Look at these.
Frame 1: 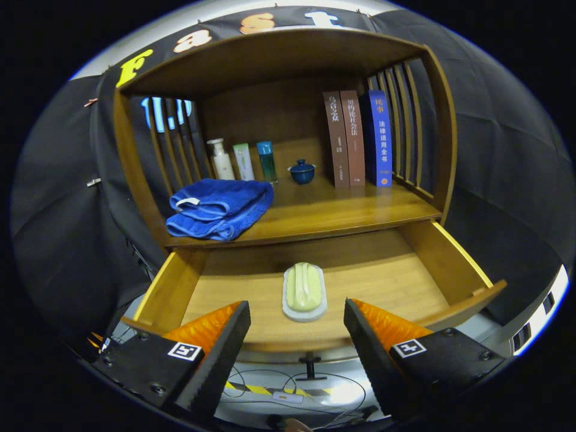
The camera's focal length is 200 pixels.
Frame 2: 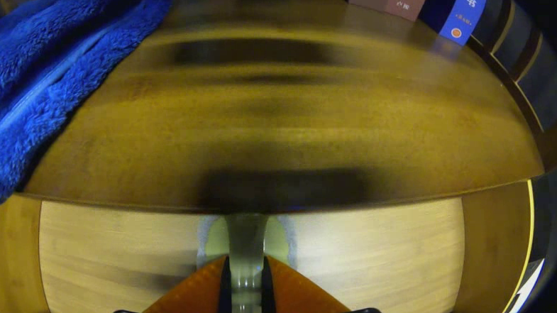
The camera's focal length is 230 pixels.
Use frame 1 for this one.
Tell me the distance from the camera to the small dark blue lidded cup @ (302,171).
19 inches.
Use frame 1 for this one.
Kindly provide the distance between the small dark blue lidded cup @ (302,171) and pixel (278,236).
9 inches.
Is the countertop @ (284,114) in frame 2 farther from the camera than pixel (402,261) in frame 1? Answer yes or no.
No.
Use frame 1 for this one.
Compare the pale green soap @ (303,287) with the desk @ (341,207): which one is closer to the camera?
The pale green soap.
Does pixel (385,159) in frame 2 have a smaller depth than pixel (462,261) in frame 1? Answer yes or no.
Yes.
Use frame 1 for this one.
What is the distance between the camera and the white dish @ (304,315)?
10 inches.
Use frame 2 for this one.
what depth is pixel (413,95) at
4 inches.
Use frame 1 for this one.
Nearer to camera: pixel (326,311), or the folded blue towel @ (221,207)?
Pixel (326,311).
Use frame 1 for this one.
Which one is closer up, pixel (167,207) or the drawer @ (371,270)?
The drawer @ (371,270).
